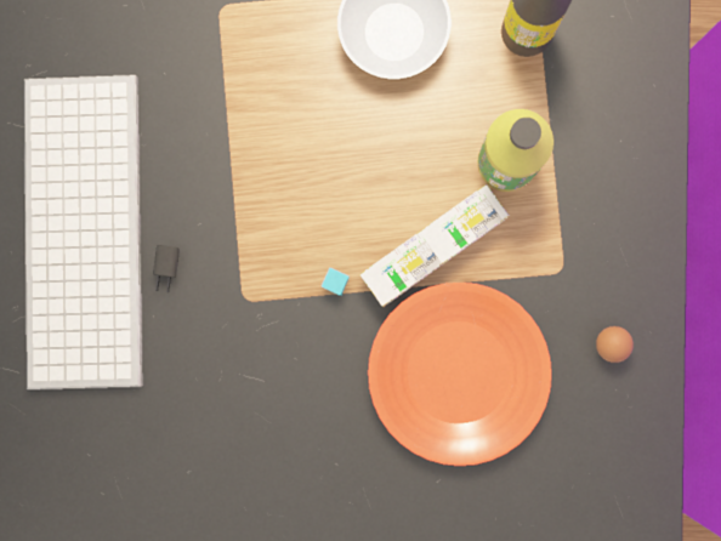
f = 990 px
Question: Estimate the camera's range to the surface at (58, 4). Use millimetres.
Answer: 1164 millimetres

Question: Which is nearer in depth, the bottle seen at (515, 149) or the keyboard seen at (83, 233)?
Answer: the bottle

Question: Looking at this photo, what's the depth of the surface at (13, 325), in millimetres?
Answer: 1143 millimetres

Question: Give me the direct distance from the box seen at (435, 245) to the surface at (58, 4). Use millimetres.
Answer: 527 millimetres

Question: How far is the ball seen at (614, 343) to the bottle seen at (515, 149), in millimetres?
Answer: 254 millimetres

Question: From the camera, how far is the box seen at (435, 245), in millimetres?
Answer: 1089 millimetres

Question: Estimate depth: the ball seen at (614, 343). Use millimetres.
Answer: 1075 millimetres

